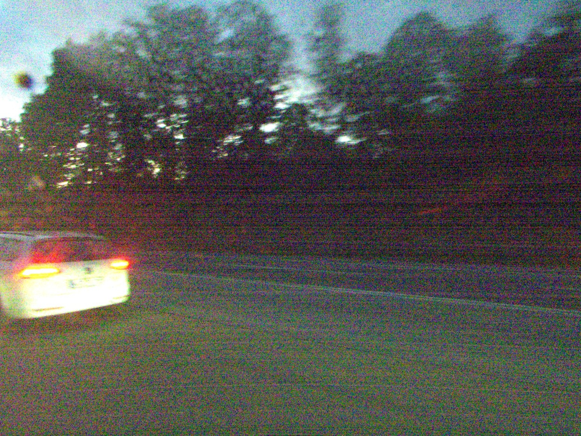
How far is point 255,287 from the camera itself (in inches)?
364

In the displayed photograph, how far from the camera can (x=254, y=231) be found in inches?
1112

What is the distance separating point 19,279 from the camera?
493 cm

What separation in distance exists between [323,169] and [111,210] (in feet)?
80.2

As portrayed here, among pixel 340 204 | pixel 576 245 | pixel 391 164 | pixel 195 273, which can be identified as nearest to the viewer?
pixel 195 273

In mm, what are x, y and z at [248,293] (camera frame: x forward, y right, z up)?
(8408, -991, -1716)

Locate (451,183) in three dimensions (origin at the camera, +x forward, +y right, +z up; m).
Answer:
(28.05, 12.69, 2.59)

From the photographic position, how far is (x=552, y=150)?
24.9 metres

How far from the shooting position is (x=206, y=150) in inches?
1532

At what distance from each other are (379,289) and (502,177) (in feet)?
54.3

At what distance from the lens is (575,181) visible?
18893 millimetres

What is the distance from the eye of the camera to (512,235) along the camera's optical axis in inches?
755

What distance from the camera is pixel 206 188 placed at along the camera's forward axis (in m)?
43.6

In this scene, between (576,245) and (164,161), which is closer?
(576,245)

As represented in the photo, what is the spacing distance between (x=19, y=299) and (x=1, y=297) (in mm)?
596

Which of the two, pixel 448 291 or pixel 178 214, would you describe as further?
pixel 178 214

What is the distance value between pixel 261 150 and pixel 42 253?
107 feet

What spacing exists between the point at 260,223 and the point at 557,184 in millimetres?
20194

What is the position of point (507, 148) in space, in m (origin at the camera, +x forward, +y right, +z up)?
(24.71, 15.06, 4.68)

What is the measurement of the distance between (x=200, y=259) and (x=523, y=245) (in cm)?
1514

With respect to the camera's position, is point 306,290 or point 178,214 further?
point 178,214

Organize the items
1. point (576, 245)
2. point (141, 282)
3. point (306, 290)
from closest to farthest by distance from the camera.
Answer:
point (141, 282)
point (306, 290)
point (576, 245)

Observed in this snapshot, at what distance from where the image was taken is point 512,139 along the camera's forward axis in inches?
976
